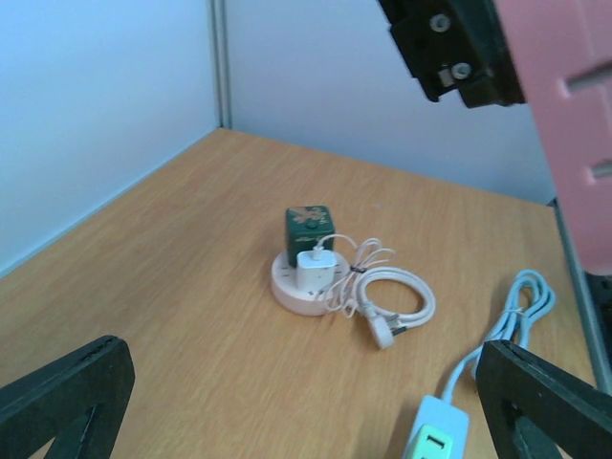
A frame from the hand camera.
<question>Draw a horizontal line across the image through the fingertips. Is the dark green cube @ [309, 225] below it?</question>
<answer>No.</answer>
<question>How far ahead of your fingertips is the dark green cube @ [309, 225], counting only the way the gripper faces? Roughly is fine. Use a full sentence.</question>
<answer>Moving straight along its axis, the tool tip reaches the level of the dark green cube @ [309, 225] after 33 centimetres.</answer>
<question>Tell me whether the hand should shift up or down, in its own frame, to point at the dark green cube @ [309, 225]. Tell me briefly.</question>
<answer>Move down.</answer>
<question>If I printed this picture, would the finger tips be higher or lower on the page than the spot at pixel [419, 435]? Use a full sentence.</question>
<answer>In the picture, the finger tips appear higher than the spot at pixel [419, 435].</answer>
